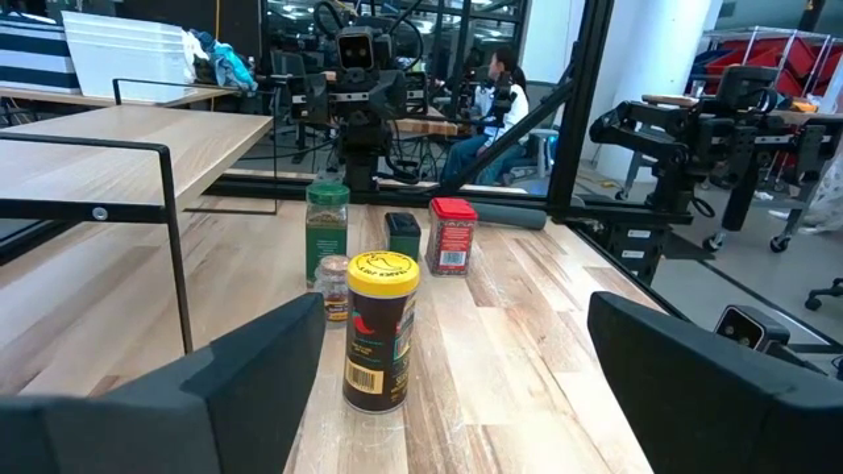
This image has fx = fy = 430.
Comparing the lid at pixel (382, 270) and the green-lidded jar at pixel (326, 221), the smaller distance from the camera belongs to the lid.
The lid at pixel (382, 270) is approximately 4.6 cm in width.
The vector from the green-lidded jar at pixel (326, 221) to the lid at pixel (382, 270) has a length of 17.9 cm.
